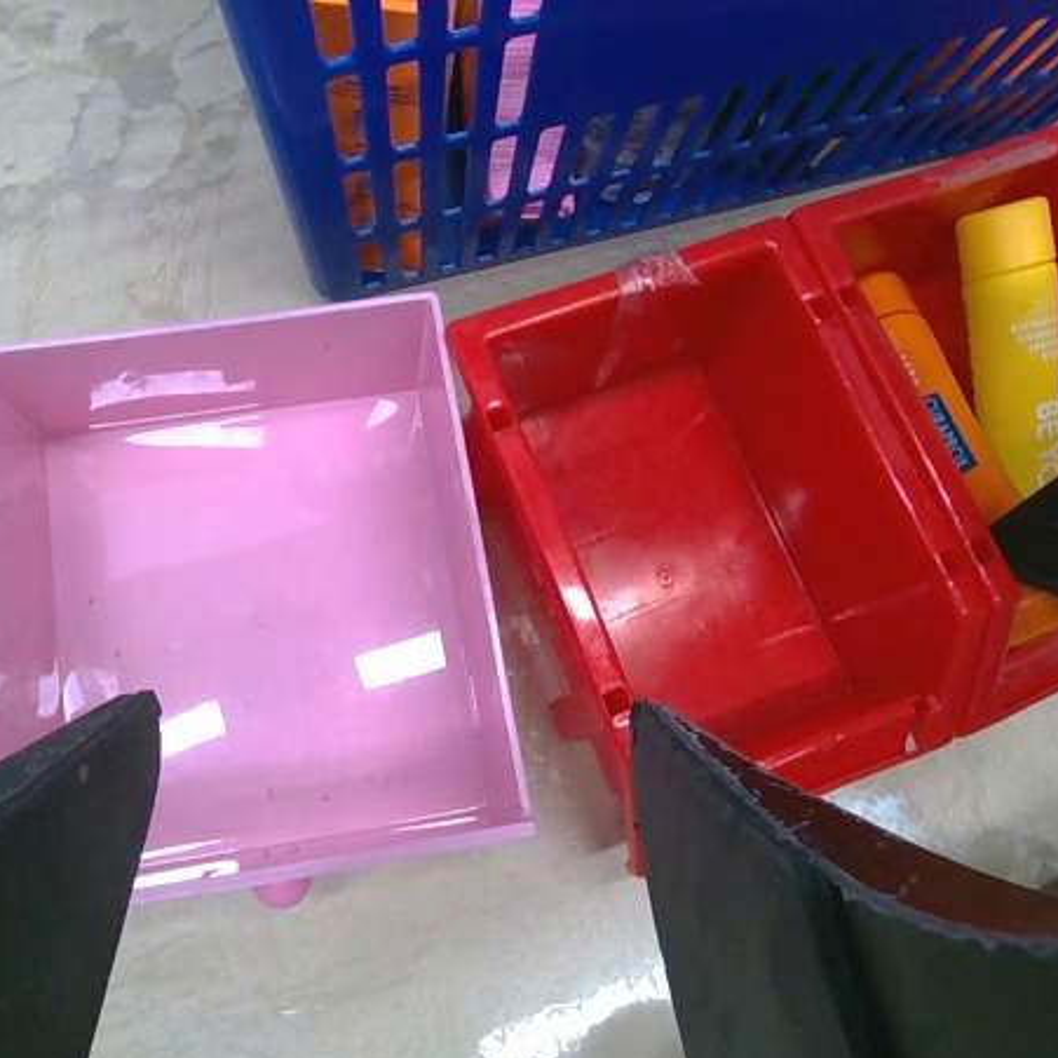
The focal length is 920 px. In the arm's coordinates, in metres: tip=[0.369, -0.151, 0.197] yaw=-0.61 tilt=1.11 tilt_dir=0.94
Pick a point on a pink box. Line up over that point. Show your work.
Pink box: at (242, 589)
Going straight down, the gripper lands at: (395, 775)
Error right in the image: about -0.055 m
Error up in the image: about 0.065 m
Image right, in the arm's axes = (cos(yaw), sin(yaw)) = (cos(-0.61), sin(-0.61)) = (0.820, -0.573)
Image up, in the arm's axes = (-sin(yaw), cos(yaw)) = (0.573, 0.820)
Move = error right * image right + error up * image up = -0.055 * (0.820, -0.573) + 0.065 * (0.573, 0.820) = (-0.008, 0.085) m
New position = tip + move = (0.369, -0.151) + (-0.008, 0.085) = (0.361, -0.066) m
Length of the move = sqrt((-0.008)^2 + 0.085^2) = 0.085 m
Lined up to begin with (within 0.02 m)? 0.085 >= 0.02, so no
